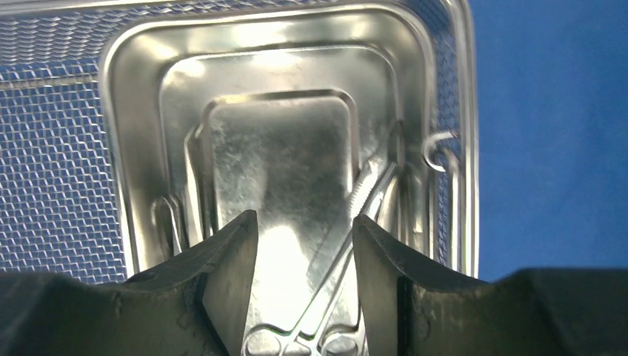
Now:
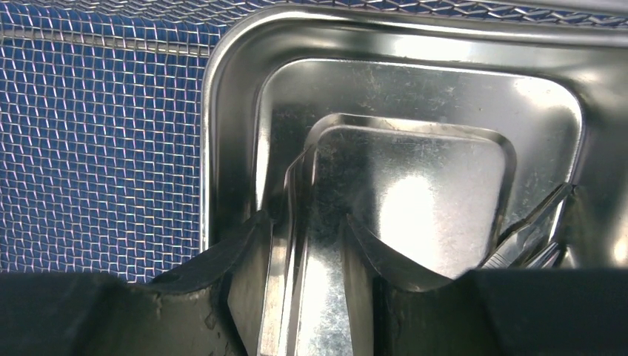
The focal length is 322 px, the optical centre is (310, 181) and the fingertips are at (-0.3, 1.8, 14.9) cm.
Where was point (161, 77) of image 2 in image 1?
[59, 103]
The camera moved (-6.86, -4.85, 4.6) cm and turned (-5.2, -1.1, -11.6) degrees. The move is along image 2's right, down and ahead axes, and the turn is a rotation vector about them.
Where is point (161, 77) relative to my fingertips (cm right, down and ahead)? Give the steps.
In image 1: (59, 103)
Lens distortion: small
Without the rotation = (59, 103) rotated by (5.2, 1.1, 11.6) degrees = (85, 23)
Disparity in x = 85 - 161 = -76 px
Pixels from centre = 85 - 310 = -225 px
Depth = (focal length * move right - pixels from centre * move ahead) / disparity = (322 * (-6.86) - (-225) * 4.6) / (-76) = (-2208.92 - (-1035)) / (-76) = -1173.92 / (-76) = 15.4 cm
Right of the camera = (x - centre x) * depth / focal length = (161 - 310) * 15.4 / 322 = -7.1 cm
Down from the camera = (y - centre y) * depth / focal length = (77 - 181) * 15.4 / 322 = -5.0 cm
From the fingertips = (right, down, depth) - fingertips = (-7.1, -5.0, 15.4) - (-0.3, 1.8, 14.9) = (-6.8, -6.8, 0.5) cm
Between the fingers? no
